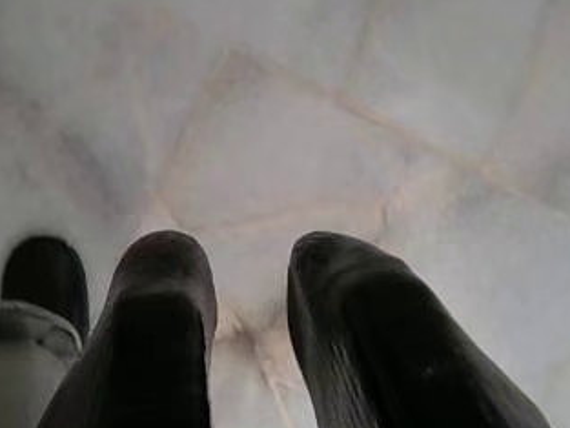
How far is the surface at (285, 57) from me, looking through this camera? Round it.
66 centimetres

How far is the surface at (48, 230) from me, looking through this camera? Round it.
61 centimetres

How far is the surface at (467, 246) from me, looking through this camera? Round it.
70 centimetres

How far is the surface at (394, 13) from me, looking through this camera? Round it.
68 centimetres

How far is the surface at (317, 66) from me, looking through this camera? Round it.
66 centimetres

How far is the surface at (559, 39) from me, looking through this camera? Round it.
72 centimetres

